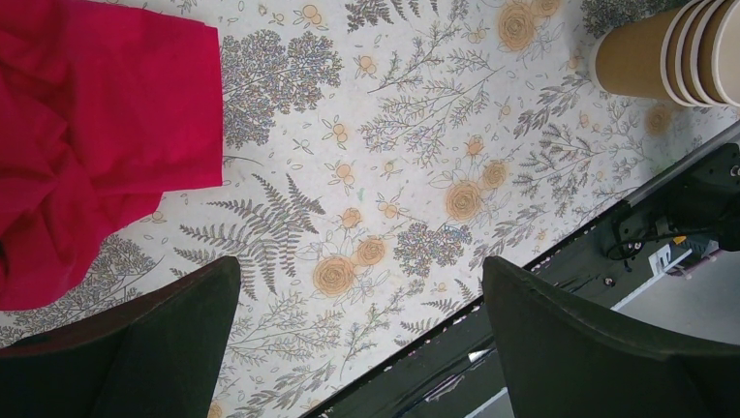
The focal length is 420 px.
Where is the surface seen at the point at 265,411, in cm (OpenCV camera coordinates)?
(-10.1, 19.7, 40.3)

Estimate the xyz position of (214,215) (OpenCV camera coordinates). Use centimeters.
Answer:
(-12.9, 0.5, 34.4)

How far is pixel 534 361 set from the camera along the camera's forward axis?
0.345 feet

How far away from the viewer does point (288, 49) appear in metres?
0.332

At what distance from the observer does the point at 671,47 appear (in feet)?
1.084

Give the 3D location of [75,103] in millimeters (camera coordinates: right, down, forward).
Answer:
(-199, -71, 277)

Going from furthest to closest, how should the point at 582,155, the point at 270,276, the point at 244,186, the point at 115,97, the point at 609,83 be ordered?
the point at 582,155, the point at 609,83, the point at 270,276, the point at 244,186, the point at 115,97

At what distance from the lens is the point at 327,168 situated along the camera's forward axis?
365 mm

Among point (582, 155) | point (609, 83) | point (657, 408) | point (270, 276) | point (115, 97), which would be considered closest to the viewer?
point (657, 408)

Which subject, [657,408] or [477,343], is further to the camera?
[477,343]

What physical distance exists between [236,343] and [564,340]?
1.124ft

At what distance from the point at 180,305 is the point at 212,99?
0.818 feet

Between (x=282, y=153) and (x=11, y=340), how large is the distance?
0.833 feet

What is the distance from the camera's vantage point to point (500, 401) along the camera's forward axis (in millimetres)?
494

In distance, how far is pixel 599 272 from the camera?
0.495 m

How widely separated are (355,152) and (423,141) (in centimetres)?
6.6

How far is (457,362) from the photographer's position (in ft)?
1.515

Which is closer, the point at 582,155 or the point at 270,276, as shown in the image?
the point at 270,276

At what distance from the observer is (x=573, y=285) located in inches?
19.30

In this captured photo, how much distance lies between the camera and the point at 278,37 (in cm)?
32.7

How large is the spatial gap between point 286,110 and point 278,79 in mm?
25

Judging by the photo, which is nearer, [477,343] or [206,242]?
[206,242]

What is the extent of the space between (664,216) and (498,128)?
0.845 ft
